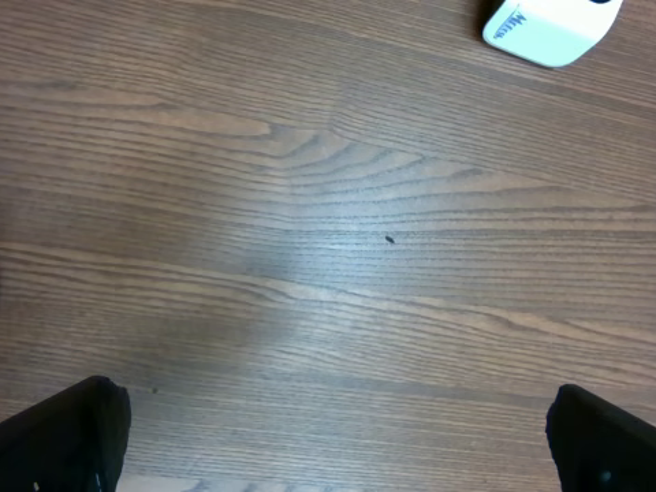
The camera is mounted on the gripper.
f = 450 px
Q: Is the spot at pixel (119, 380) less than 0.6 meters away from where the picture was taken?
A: Yes.
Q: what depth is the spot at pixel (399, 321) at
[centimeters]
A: The spot at pixel (399, 321) sits about 37.3 centimeters away.
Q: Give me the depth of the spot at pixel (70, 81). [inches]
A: Approximately 13.0 inches.
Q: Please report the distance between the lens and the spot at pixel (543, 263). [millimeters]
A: Roughly 398 millimeters.
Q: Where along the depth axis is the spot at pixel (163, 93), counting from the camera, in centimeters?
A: It's about 34.3 centimeters away.
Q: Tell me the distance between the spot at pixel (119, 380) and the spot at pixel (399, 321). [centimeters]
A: I'd say 22.4 centimeters.
